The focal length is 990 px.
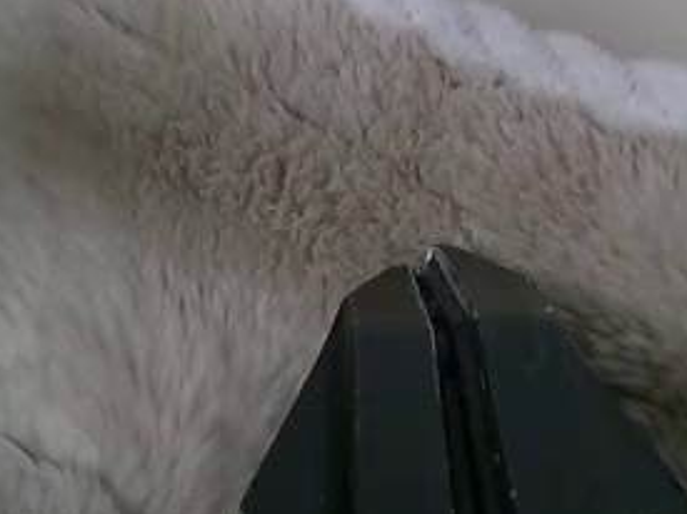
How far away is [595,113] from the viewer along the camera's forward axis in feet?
0.344

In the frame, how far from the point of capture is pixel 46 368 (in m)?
0.102

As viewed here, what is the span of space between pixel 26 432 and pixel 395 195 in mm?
45

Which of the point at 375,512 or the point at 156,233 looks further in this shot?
the point at 156,233

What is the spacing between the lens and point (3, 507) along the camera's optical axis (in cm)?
9.2

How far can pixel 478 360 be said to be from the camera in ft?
0.240

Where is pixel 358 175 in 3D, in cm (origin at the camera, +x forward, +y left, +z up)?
(10.9, -0.2, 0.9)

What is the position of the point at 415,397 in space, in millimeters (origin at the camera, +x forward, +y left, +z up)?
(71, -5, -10)

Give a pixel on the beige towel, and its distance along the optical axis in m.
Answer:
(293,205), 0.108 m

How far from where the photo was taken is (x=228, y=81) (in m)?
0.119

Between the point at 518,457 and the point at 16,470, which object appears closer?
the point at 518,457

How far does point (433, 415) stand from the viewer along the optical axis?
0.070m

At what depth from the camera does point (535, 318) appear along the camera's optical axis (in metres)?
0.075

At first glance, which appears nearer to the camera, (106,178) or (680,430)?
(680,430)

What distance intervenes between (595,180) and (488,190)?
1.1cm

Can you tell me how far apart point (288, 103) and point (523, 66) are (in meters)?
0.027

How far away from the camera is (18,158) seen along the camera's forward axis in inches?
4.75

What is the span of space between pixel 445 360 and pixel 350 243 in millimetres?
31
